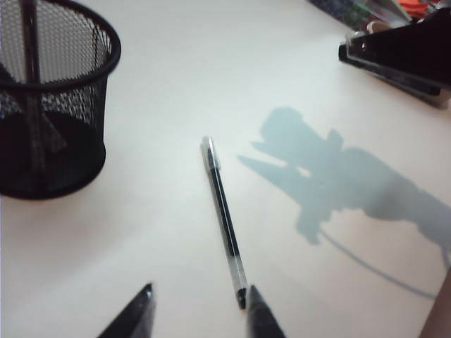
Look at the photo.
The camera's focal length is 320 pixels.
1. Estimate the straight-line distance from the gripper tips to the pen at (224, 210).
Close to 0.15 meters.
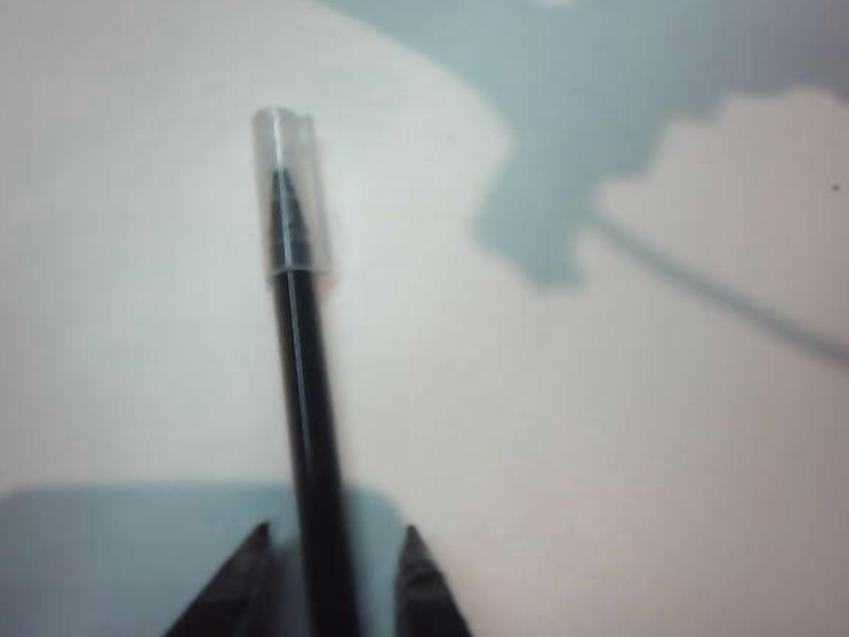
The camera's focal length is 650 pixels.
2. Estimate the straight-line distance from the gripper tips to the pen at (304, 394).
Close to 0.03 meters.
